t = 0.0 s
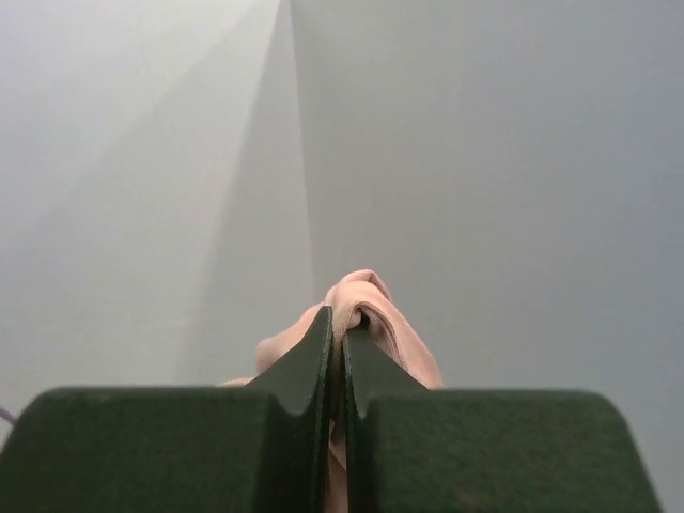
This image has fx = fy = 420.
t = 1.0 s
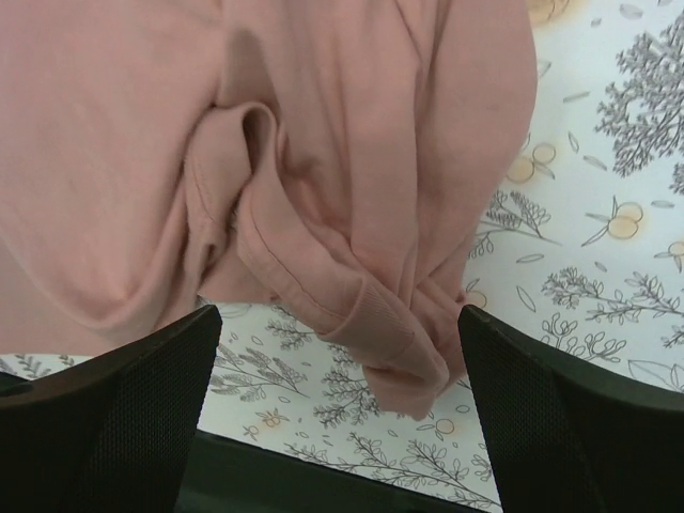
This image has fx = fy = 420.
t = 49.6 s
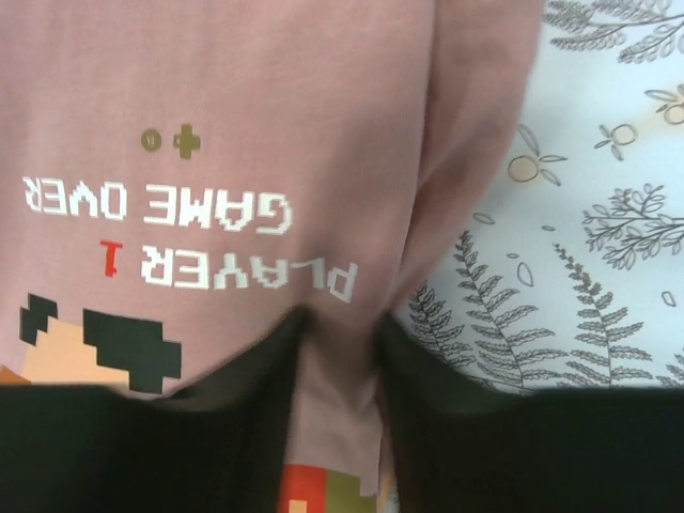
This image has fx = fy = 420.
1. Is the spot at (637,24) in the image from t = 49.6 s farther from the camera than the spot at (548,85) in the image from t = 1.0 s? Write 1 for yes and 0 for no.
0
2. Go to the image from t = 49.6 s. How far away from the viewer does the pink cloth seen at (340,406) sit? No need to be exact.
6 inches.
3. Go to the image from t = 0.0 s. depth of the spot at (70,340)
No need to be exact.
28 inches.
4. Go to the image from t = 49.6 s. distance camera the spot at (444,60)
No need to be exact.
5 inches.
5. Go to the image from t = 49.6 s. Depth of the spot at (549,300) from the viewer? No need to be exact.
5 inches.
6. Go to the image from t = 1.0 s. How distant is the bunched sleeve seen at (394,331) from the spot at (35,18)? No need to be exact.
8 inches.
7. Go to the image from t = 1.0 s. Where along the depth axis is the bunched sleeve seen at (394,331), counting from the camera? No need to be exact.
6 inches.
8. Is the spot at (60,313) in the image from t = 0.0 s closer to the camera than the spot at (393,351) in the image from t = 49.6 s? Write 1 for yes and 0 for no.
0
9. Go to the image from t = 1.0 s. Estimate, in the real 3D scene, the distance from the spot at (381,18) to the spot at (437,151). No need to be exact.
2 inches.
